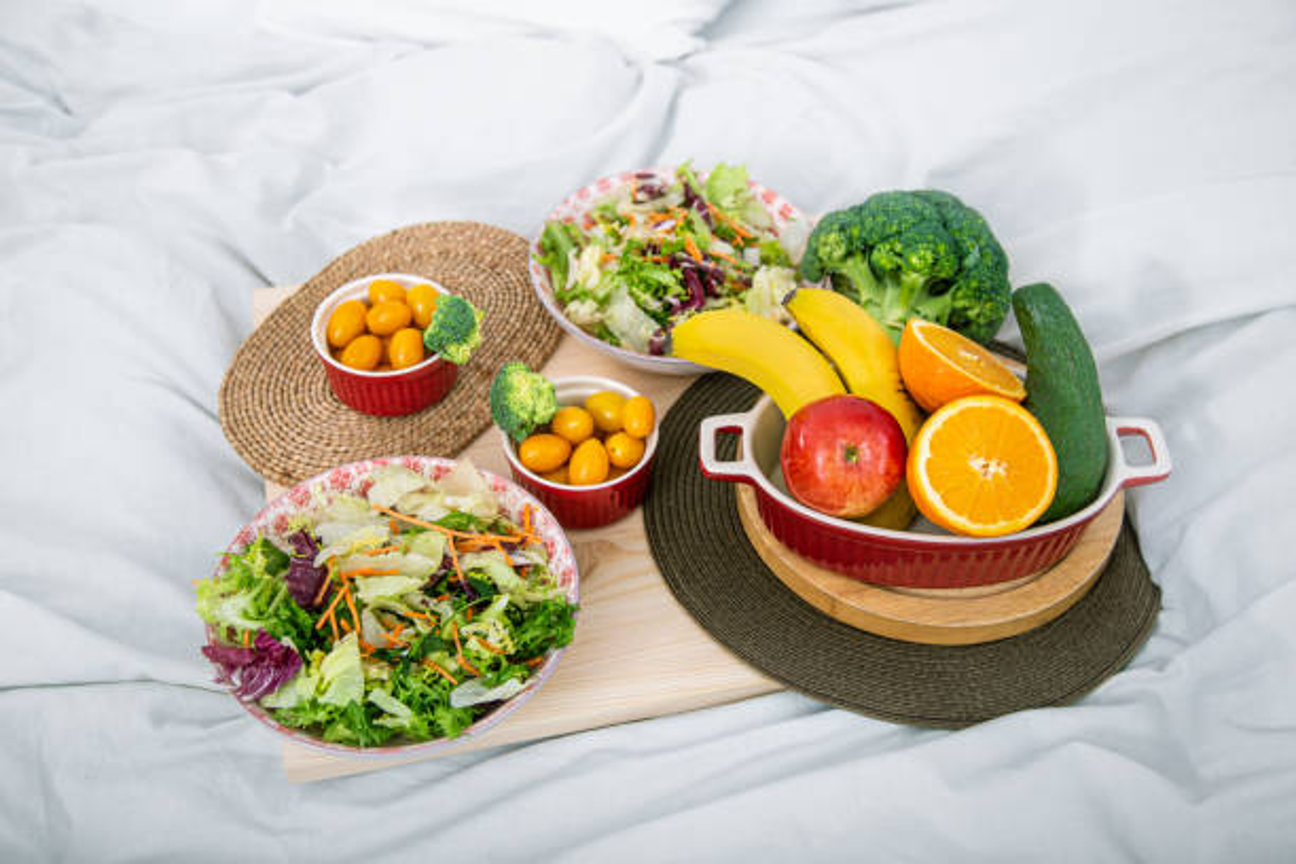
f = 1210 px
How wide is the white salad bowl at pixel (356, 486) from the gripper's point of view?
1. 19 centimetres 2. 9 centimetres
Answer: 1
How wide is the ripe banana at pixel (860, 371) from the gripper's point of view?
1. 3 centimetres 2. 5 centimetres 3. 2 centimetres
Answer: 1
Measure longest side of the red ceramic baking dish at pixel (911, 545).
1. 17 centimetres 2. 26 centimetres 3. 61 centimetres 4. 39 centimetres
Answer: 2
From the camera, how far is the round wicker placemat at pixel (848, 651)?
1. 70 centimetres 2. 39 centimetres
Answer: 1
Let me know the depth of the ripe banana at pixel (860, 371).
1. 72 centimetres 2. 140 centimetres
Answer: 1
